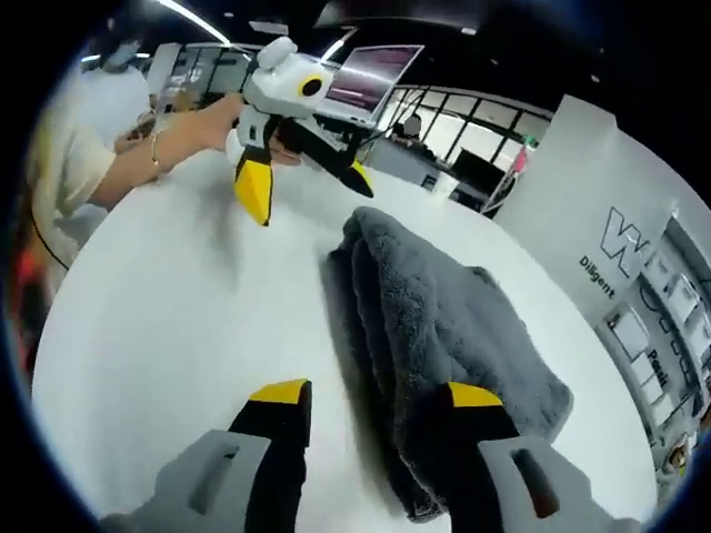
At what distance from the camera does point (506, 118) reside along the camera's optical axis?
271.9 centimetres

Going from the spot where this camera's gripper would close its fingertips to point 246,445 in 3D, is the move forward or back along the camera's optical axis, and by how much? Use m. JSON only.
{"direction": "back", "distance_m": 0.075}

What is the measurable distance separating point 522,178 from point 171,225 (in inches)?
116.84

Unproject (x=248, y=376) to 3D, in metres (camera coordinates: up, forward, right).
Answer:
(-0.058, 0.116, -0.070)

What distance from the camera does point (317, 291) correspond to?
193mm

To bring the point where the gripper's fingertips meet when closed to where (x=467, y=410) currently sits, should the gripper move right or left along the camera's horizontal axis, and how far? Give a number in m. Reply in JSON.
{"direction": "right", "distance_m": 0.027}

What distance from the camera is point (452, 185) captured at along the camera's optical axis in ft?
2.252

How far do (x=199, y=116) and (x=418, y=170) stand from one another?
219.1 centimetres

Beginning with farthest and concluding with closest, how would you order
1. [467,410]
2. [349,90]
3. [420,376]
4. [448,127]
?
[448,127], [349,90], [420,376], [467,410]

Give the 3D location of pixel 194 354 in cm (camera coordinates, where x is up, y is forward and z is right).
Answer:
(-4.6, 10.7, -10.4)

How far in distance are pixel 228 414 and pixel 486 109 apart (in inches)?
188.13

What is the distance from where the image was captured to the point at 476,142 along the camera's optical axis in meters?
3.328

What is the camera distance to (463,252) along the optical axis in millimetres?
423

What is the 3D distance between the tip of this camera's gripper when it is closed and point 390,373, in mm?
7

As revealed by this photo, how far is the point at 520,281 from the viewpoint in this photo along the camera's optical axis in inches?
18.43

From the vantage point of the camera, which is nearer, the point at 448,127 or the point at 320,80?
the point at 320,80

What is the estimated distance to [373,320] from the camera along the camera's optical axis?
15.6 cm

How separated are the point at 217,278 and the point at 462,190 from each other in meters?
2.635

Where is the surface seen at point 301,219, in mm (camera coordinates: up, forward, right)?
(71, 272, -81)

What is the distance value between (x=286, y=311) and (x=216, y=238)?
0.105 m

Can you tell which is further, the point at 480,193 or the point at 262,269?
the point at 480,193

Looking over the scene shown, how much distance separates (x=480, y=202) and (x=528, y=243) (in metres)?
0.753

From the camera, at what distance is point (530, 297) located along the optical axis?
423mm

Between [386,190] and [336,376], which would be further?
[386,190]

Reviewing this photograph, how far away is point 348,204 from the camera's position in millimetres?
364

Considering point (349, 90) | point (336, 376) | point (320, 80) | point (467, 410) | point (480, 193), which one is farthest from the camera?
point (480, 193)

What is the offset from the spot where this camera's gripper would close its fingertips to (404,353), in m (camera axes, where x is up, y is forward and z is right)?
(0.016, -0.012, 0.007)
